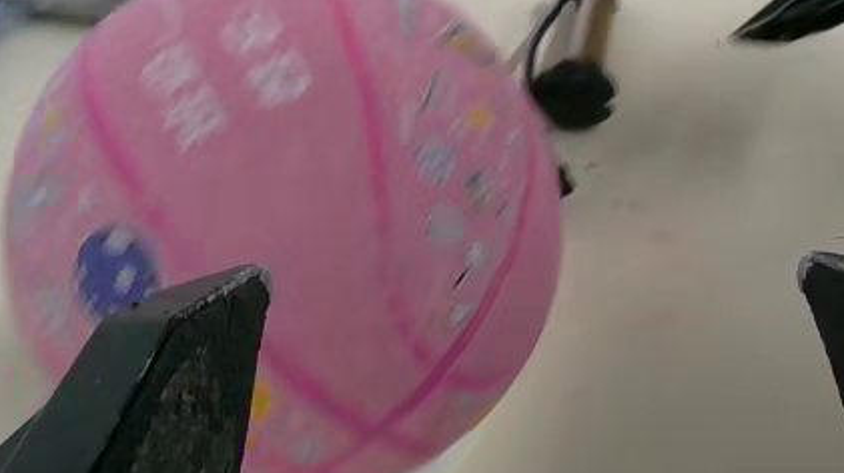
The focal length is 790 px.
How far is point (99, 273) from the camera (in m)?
0.188
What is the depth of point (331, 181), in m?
0.197
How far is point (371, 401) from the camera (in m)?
0.200
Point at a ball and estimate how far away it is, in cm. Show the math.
Position in the image: (299, 117)
Endpoints: (60, 70), (524, 361)
Size in pixels = √((524 - 60)² + (361 - 70)²) = 548 px
True size ≈ 14.9 cm
Distance from the camera = focal length · true size / size in pixels = 790 · 14.9 / 548 = 21.5 cm
